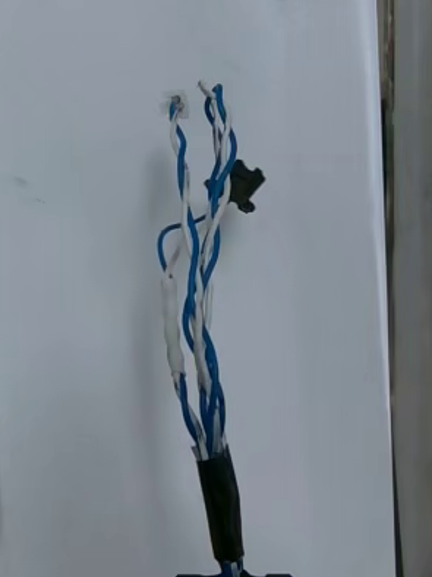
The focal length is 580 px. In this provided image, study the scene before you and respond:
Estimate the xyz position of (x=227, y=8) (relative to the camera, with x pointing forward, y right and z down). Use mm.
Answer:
(150, 3, -72)

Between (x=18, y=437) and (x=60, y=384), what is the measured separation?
21 mm

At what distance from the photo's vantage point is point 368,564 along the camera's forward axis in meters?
0.182

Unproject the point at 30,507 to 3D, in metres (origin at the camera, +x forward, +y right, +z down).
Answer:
(0.172, -0.056, 0.066)

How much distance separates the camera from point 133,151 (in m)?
0.155

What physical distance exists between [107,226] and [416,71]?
89 mm

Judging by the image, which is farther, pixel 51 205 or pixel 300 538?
pixel 300 538

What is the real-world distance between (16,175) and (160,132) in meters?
0.039

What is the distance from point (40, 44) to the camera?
0.490 ft

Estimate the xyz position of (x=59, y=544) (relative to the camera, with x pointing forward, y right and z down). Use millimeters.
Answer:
(175, -48, 78)

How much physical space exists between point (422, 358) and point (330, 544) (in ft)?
0.228

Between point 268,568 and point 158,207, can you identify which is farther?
point 268,568

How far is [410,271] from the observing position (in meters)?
0.159

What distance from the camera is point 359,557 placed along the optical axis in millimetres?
181

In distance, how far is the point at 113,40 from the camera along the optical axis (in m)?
0.150

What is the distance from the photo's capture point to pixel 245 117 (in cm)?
15.6

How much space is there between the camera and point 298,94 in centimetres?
15.5

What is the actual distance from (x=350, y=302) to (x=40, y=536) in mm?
117

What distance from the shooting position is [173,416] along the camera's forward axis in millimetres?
169

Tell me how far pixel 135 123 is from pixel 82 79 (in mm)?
17

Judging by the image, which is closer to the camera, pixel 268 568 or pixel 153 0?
pixel 153 0
